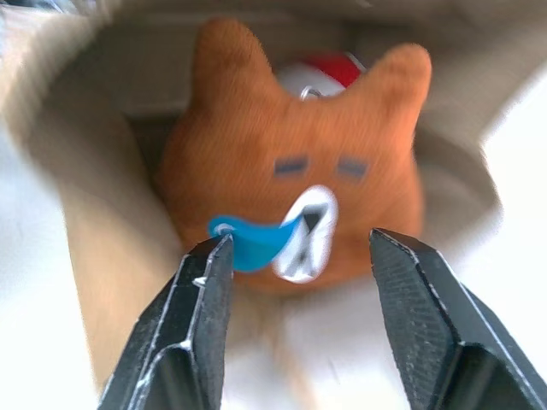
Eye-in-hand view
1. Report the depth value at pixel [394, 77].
11 centimeters
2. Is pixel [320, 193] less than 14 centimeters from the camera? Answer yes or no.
yes
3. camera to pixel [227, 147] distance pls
11 centimeters
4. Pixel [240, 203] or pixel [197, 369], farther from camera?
pixel [240, 203]
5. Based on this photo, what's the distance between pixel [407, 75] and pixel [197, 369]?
11 centimeters
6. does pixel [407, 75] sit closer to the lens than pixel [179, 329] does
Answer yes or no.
no
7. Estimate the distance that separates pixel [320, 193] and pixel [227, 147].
3 centimeters
